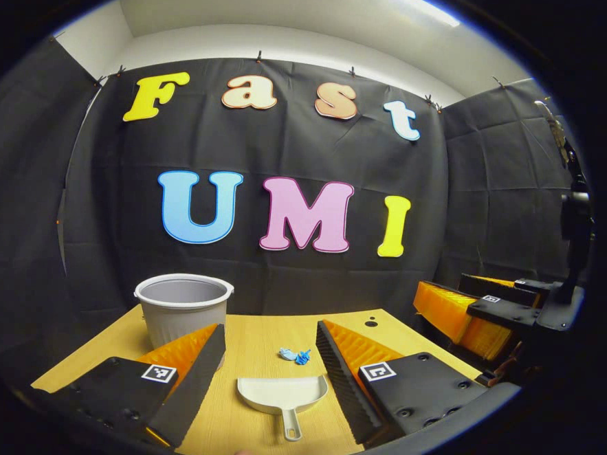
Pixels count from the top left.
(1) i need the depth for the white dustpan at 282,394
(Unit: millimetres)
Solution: Somewhere near 366 mm.
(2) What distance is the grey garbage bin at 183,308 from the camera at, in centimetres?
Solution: Close to 36.4 cm.
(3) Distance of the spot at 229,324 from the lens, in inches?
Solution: I'd say 27.0 in.
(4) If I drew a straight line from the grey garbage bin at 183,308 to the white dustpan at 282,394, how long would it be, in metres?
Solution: Approximately 0.322 m.
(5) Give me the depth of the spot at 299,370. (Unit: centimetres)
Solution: Its depth is about 46.9 cm.
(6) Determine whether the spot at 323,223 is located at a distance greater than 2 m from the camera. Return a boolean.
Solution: false
